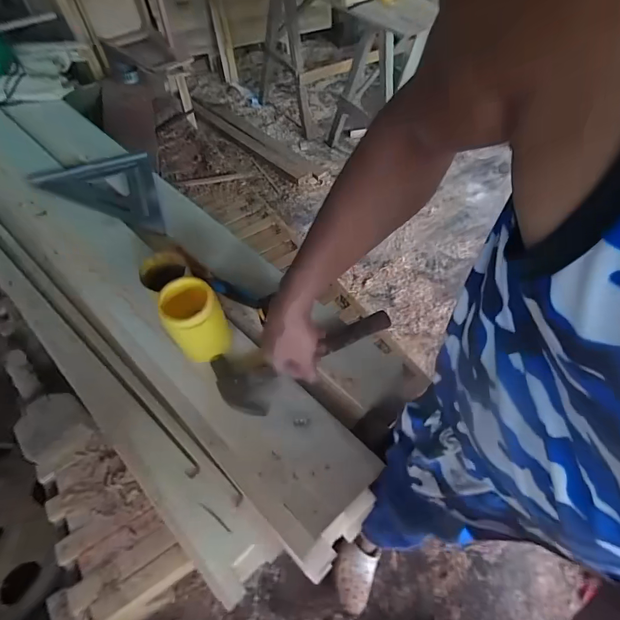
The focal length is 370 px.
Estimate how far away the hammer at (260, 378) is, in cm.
66.0
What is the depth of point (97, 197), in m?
0.91
